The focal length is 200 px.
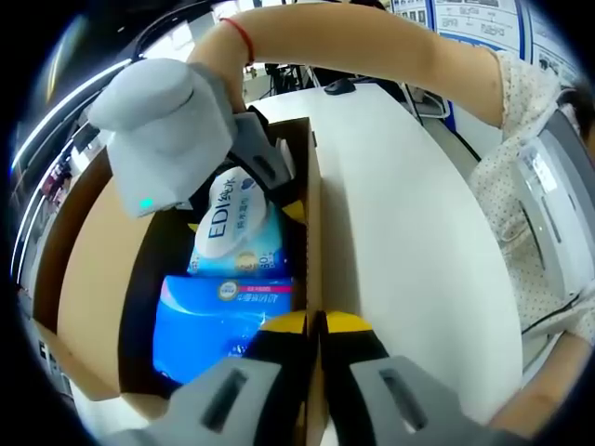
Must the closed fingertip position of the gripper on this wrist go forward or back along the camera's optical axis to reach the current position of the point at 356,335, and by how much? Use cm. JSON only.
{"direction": "back", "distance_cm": 4.2}

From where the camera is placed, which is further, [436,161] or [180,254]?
[436,161]

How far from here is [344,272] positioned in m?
0.184

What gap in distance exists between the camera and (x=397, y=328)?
144 mm

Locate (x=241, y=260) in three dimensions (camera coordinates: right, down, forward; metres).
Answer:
(-0.057, 0.028, 0.150)

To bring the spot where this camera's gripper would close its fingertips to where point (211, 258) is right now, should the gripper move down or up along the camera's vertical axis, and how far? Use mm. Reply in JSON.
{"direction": "up", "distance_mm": 22}

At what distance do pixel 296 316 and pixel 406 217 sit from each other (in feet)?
0.554

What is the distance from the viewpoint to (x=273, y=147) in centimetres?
13.2

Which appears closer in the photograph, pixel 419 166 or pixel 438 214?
pixel 438 214

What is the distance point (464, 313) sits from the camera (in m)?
0.133

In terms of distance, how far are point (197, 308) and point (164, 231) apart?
3.81 inches

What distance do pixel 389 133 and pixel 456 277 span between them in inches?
10.68

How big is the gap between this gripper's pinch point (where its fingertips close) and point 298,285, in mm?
12

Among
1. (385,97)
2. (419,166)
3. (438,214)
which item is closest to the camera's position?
(438,214)

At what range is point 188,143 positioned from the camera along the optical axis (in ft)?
0.202

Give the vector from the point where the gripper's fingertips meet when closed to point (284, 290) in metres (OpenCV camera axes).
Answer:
(-0.016, -0.007, 0.000)

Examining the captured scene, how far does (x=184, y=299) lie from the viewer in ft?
0.419

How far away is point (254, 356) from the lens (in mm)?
63

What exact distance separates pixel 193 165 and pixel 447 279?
0.222 metres

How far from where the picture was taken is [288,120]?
195 mm

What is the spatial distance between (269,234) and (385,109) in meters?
0.408

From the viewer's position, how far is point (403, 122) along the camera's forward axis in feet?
1.085

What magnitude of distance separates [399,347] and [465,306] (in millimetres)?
80

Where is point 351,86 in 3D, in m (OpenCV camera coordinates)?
(0.120, -0.412, 0.465)

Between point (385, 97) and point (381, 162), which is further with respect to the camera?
point (385, 97)

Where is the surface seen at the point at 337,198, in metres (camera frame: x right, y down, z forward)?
(0.033, -0.034, 0.238)

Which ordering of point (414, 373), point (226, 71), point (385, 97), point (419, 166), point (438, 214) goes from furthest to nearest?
point (385, 97) → point (419, 166) → point (438, 214) → point (226, 71) → point (414, 373)
